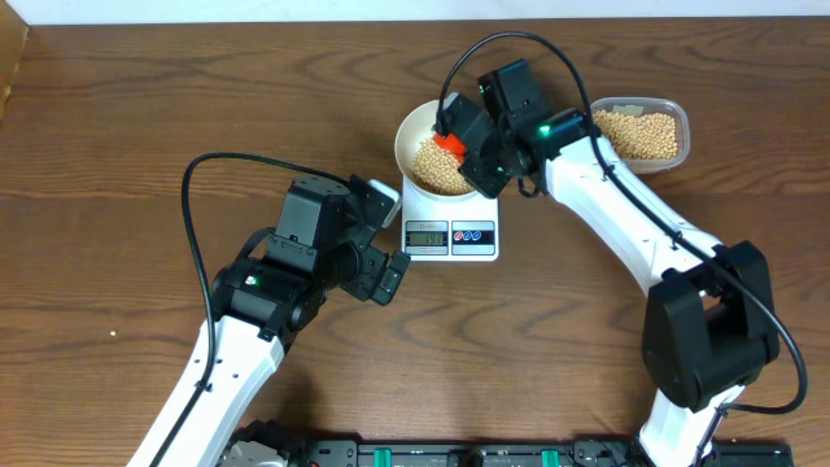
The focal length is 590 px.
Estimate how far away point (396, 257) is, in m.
0.680
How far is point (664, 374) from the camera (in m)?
0.504
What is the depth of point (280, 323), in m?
0.490
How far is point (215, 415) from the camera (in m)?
0.451
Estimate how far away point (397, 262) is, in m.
0.680
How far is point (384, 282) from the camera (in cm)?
68.4
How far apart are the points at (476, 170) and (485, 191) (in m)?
0.030
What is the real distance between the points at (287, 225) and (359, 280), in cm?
15.0
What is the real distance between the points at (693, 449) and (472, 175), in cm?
39.8
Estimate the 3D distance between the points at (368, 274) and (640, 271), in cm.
29.1
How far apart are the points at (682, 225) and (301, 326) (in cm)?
33.8
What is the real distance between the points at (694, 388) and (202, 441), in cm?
38.5
